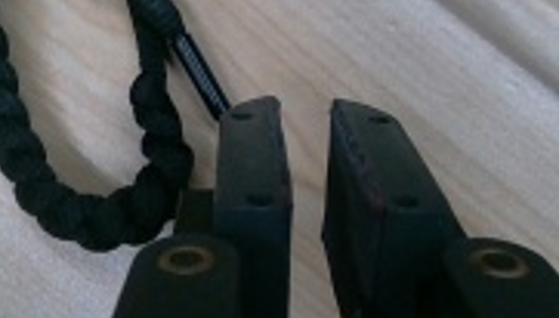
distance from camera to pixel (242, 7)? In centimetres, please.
13.0 centimetres.
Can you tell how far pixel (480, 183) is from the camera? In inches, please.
5.1 inches.
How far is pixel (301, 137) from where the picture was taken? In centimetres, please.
13.0 centimetres.
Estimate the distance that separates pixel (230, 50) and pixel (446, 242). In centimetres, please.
6.8 centimetres.
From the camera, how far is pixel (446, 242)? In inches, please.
3.0 inches.
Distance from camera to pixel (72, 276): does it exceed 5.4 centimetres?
Yes.
